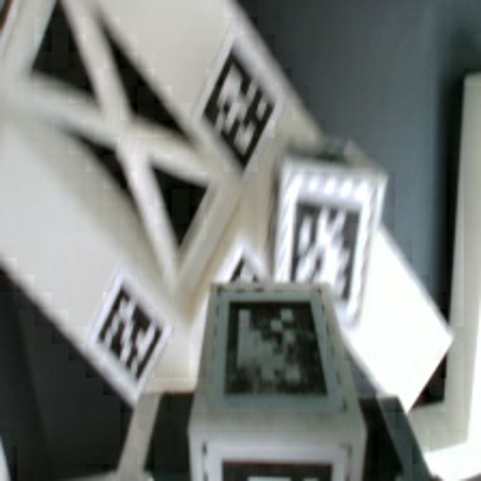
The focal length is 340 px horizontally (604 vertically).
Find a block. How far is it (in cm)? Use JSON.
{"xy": [327, 213], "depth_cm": 10.8}
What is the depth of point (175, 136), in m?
0.224
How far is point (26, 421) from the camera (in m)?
0.262
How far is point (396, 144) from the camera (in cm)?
23.3
